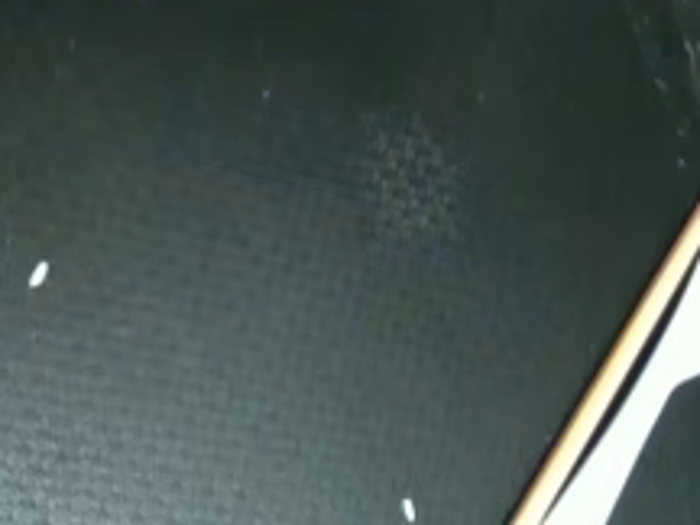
**Between the point at [147, 186] and the point at [594, 452], what's closest to the camera?**
The point at [147, 186] is nearer the lens.

**How far is the point at [468, 40] from where the picture was taken, in inches? A rough figure will do.**
13 inches, roughly.

**Report the point-to-point distance between the point at [328, 277] and the point at [293, 69]. (Unit: inches) A rough figure will do.**
2 inches or so.

